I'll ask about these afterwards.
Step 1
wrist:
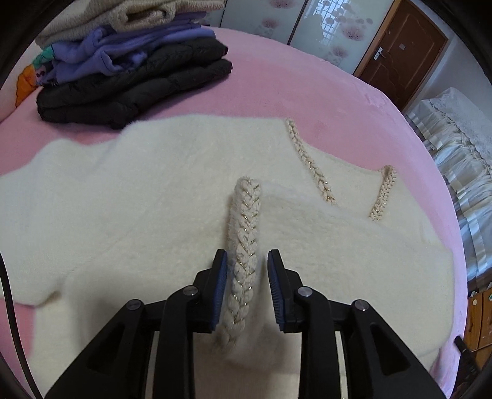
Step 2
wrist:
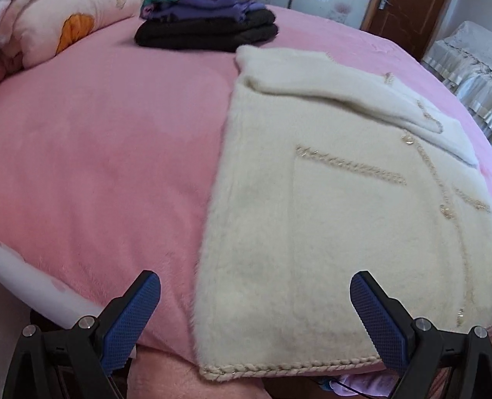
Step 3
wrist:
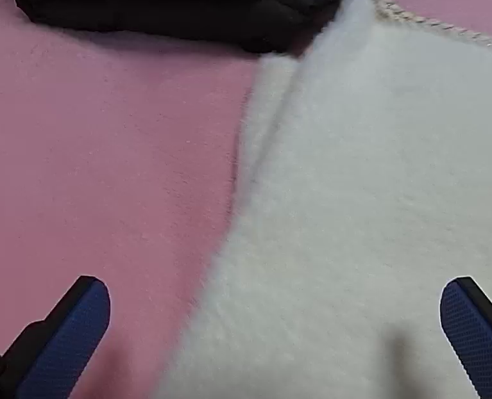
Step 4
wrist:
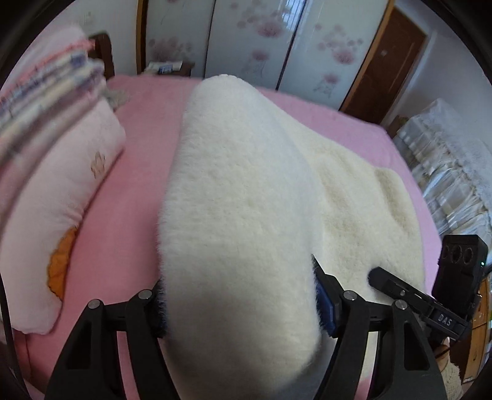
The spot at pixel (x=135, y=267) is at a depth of thirty-five centimetres.
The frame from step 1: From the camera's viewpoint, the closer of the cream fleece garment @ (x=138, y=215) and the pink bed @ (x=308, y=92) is the cream fleece garment.
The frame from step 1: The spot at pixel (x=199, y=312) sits seven centimetres from the camera.
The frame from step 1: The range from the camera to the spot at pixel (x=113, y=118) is seventeen centimetres.
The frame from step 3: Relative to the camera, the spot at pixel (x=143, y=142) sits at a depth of twenty-two centimetres.
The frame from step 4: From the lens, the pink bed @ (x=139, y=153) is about fifty-three centimetres away.
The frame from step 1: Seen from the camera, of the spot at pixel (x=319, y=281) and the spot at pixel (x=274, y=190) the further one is the spot at pixel (x=274, y=190).
